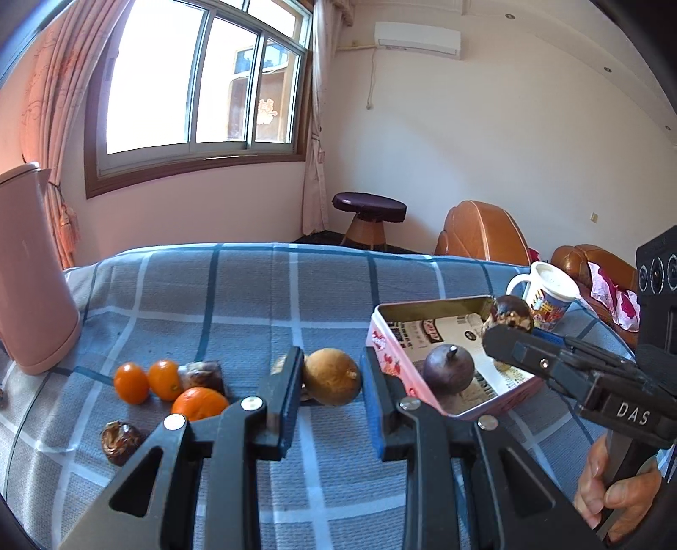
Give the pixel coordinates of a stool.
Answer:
[368, 207]

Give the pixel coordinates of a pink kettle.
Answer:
(34, 275)

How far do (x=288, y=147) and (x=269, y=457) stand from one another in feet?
7.490

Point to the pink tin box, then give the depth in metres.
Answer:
(432,303), 0.300 metres

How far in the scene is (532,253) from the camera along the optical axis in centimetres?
155.1

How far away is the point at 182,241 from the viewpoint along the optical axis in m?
1.186

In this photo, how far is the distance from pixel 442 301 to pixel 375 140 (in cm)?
232.3

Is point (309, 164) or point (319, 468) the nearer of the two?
point (319, 468)

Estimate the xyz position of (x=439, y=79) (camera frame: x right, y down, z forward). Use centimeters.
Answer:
(99.0, -191.8, 162.3)

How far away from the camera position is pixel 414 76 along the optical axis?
1.690 meters

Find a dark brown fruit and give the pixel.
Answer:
(121, 440)

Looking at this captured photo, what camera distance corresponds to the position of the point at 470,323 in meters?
0.335

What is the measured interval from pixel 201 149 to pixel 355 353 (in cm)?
141.7

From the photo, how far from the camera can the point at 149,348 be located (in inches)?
9.10

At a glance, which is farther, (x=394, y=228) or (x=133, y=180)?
(x=394, y=228)

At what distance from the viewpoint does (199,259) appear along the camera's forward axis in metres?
0.309

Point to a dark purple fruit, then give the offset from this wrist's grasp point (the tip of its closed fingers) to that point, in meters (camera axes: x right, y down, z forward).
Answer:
[449, 370], offset (0.106, 0.038, 0.077)

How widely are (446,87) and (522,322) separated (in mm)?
2585

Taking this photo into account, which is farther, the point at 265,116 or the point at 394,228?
the point at 394,228

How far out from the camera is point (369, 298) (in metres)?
0.336

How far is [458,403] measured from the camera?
0.217m

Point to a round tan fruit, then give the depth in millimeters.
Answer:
(332, 377), 104 millimeters

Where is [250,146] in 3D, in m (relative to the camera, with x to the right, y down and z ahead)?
(-0.549, -0.976, 1.507)
